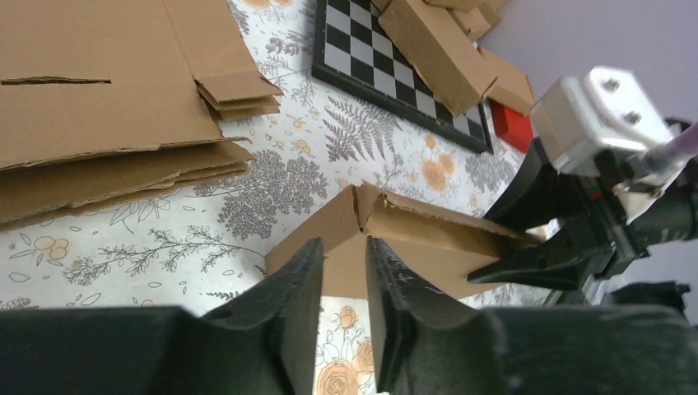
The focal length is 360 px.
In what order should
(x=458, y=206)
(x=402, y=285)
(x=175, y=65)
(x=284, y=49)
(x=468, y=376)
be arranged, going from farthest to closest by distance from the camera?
(x=458, y=206) → (x=284, y=49) → (x=175, y=65) → (x=402, y=285) → (x=468, y=376)

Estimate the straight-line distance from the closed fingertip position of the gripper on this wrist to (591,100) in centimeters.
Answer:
12.6

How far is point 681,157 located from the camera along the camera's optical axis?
13.7cm

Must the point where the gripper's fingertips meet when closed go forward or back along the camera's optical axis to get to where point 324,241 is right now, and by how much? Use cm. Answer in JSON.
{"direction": "forward", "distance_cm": 7.1}

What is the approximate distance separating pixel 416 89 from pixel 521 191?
0.29 m

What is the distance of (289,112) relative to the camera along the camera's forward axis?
373 mm

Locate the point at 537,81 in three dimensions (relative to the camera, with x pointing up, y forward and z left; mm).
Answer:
(241, 703, -375)

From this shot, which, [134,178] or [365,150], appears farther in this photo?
[365,150]

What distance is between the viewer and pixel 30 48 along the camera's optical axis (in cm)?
23.9

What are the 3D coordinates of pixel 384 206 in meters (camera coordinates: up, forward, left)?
(-0.003, 0.203, -0.019)

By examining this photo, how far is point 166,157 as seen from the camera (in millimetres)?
226

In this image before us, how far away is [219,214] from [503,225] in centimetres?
22.5

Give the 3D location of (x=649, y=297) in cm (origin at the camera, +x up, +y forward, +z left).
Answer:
(-11.0, 39.9, -34.2)

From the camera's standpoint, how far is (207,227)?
0.28 meters

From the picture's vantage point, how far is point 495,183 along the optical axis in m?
0.55

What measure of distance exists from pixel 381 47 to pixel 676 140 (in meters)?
0.40

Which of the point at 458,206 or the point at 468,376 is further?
the point at 458,206

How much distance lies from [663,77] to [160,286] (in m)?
0.78

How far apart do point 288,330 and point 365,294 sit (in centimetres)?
26.4

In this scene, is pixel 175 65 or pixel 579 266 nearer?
pixel 579 266

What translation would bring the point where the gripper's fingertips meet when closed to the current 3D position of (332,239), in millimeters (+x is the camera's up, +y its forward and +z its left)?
(-5, 64, 9)

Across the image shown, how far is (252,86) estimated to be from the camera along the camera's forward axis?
0.29 meters

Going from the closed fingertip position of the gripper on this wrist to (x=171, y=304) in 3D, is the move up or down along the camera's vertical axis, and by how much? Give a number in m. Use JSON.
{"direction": "down", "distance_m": 0.053}

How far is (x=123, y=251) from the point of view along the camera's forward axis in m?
0.24

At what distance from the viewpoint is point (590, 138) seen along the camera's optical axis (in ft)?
0.48

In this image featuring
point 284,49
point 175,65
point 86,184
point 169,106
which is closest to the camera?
point 86,184

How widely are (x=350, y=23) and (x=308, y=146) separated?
205mm
